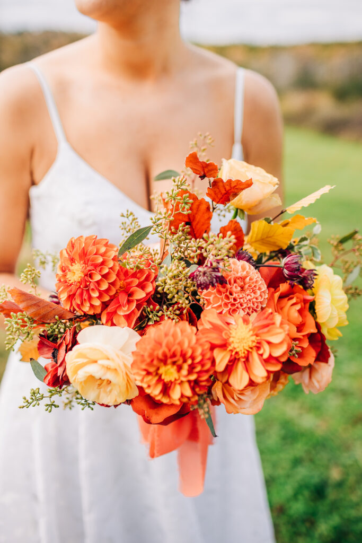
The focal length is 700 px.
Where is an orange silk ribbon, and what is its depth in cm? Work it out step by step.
Pixel: (186, 447)
Edge pixels: (138, 415), (202, 489)
Size in pixels = √((202 − 138)² + (489 − 415)²) = 98 px
True size ≈ 11.8 cm
Depth = focal length × true size ÷ size in pixels = 700 × 11.8 ÷ 98 = 84.3 cm
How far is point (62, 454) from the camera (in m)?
1.04
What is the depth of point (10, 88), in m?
0.95
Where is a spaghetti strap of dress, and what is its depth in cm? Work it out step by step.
Pixel: (238, 114)
Edge pixels: (237, 159), (240, 67)
Size in pixels = √((240 − 237)² + (159 − 67)²) = 92 px
True size ≈ 13.8 cm
Depth = focal length × true size ÷ size in pixels = 700 × 13.8 ÷ 92 = 105.0 cm
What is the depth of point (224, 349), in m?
0.69
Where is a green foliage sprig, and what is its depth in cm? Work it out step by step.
Pixel: (58, 392)
Edge pixels: (23, 399), (95, 402)
Size in pixels = √((95 − 23)² + (402 − 399)²) = 72 px
True size ≈ 7.8 cm
Depth = focal length × true size ÷ size in pixels = 700 × 7.8 ÷ 72 = 75.8 cm
